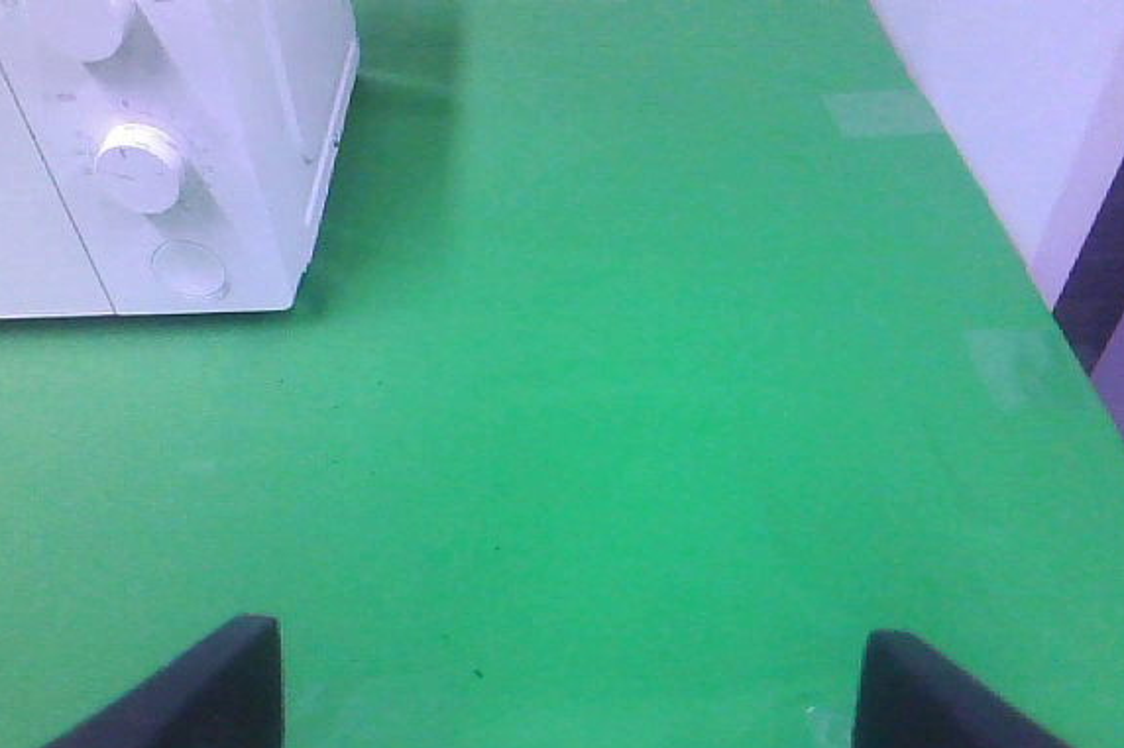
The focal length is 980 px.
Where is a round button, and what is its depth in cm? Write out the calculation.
Position in the image: (140, 165)
Edges: (139, 124), (139, 213)
Span in the image = 213 - 124 = 89 px
Actual span ~ 3.8 cm
Distance from the camera = focal length * actual span / span in the image = 980 * 3.8 / 89 = 41.8 cm
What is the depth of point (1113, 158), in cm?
51.0
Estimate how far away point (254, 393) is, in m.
0.494
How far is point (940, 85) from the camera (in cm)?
66.3
